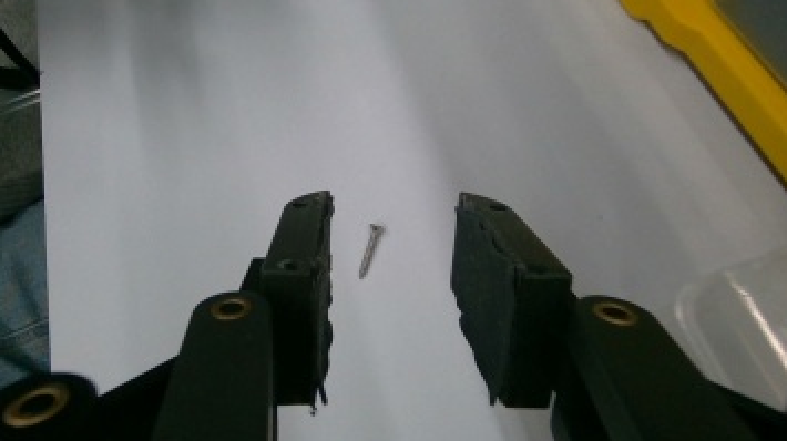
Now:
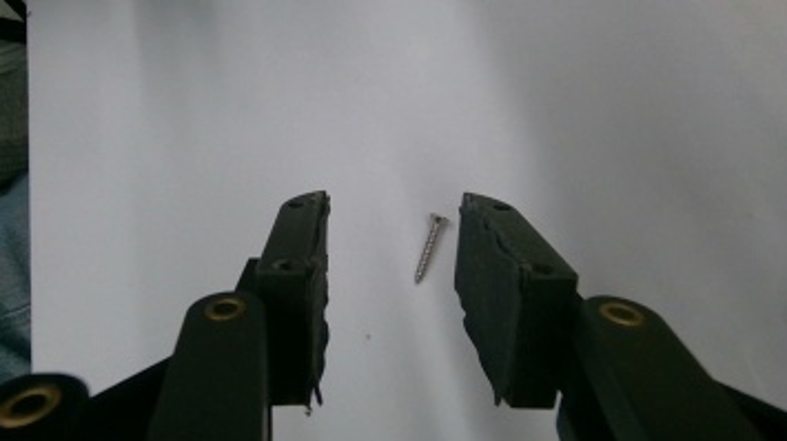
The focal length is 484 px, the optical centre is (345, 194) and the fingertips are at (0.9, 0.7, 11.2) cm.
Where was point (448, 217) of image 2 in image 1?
[384, 226]
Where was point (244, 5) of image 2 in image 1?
[224, 61]
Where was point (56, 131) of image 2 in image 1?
[66, 167]
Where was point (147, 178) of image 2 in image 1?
[145, 203]
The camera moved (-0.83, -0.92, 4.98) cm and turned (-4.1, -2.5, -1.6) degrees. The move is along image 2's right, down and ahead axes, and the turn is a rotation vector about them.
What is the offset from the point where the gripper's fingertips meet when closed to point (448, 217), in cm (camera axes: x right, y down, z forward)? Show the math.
In image 1: (384, 226)
Lens distortion: small
Corrected for the turn = (384, 226) rotated by (4.1, 2.5, 1.6) degrees = (405, 193)
Shift in x = 405 − 448 = -43 px
Pixels from centre = 405 − 345 = 60 px
Depth = (focal length × move right − pixels from centre × move ahead) ÷ shift = (484 × (-0.83) − 60 × 4.98) ÷ (-43) = (-401.72 − 298.8) ÷ (-43) = -700.52 ÷ (-43) = 16.3 cm
Right of the camera = (x − centre x) × depth ÷ focal length = (448 − 345) × 16.3 ÷ 484 = 3.5 cm
Down from the camera = (y − centre y) × depth ÷ focal length = (217 − 194) × 16.3 ÷ 484 = 0.8 cm
From the fingertips = (right, down, depth) − fingertips = (3.5, 0.8, 16.3) − (0.9, 0.7, 11.2) = (2.6, 0.1, 5.1) cm
Between the fingers? no
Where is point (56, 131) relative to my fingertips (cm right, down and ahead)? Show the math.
In image 1: (66, 167)
Lens distortion: small
Corrected for the turn = (66, 167) rotated by (4.1, 2.5, 1.6) degrees = (93, 126)
Shift in x = 93 − 56 = 37 px
Pixels from centre = 93 − 345 = -252 px
Depth = (focal length × move right − pixels from centre × move ahead) ÷ shift = (484 × (-0.83) − (-252) × 4.98) ÷ 37 = (-401.72 − (-1254.96)) ÷ 37 = 853.24 ÷ 37 = 23.1 cm
Right of the camera = (x − centre x) × depth ÷ focal length = (56 − 345) × 23.1 ÷ 484 = -13.8 cm
Down from the camera = (y − centre y) × depth ÷ focal length = (131 − 194) × 23.1 ÷ 484 = -3.0 cm
From the fingertips = (right, down, depth) − fingertips = (-13.8, -3.0, 23.1) − (0.9, 0.7, 11.2) = (-14.7, -3.7, 11.9) cm
Between the fingers? no
